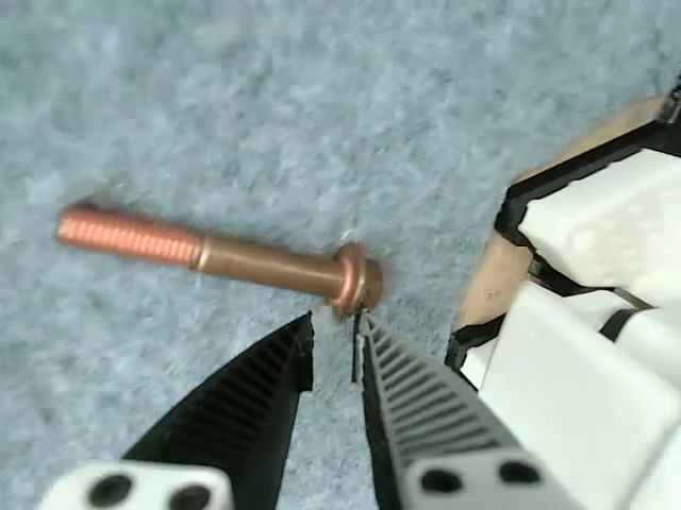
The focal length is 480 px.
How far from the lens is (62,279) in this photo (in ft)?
0.36

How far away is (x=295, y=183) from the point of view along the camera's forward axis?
0.12m

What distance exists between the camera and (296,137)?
0.11 metres

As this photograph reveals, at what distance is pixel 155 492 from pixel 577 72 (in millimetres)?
140

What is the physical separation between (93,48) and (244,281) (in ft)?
0.19

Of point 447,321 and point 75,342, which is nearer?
point 75,342

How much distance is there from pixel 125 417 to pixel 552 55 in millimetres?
152

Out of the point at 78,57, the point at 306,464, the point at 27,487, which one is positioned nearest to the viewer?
the point at 78,57

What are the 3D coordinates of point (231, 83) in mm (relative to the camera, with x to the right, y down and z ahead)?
(-23, -37, 103)

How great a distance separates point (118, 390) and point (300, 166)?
7.7 centimetres

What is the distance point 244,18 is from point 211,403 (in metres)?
0.08

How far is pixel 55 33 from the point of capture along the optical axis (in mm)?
88

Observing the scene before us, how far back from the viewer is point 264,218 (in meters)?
0.12

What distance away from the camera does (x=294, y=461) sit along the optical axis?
16.8 cm

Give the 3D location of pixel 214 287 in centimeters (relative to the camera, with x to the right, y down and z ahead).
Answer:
(-3.3, 0.8, 12.4)

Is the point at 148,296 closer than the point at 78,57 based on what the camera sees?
No

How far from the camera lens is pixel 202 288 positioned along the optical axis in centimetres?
12.3

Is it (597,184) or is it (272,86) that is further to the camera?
(597,184)

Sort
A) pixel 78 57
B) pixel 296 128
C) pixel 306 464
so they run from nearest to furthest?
pixel 78 57, pixel 296 128, pixel 306 464

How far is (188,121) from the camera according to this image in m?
0.10

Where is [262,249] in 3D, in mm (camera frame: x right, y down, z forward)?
(-19, -1, 117)

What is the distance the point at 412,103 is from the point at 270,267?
2.12 inches

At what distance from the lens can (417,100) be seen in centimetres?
12.0
